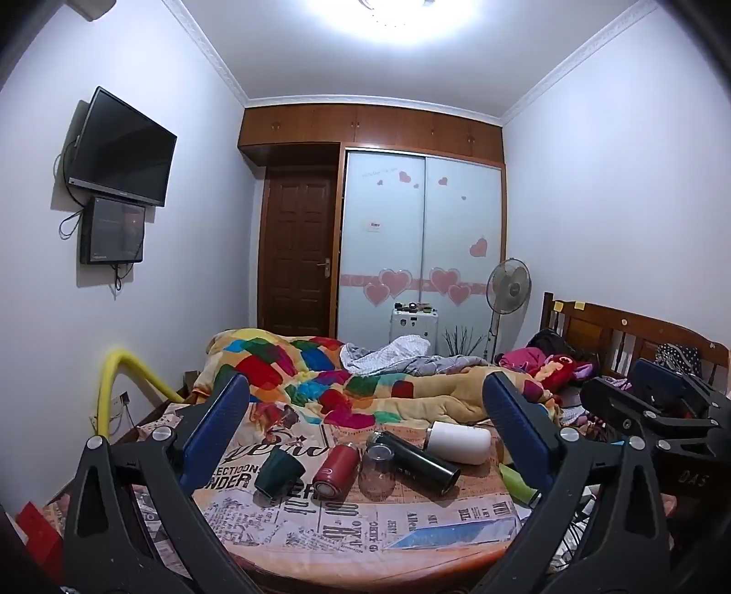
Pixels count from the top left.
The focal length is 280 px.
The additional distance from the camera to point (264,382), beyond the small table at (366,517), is 0.515m.
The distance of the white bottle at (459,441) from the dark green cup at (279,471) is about 0.353m.
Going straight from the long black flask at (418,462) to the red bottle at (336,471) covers 0.153m.
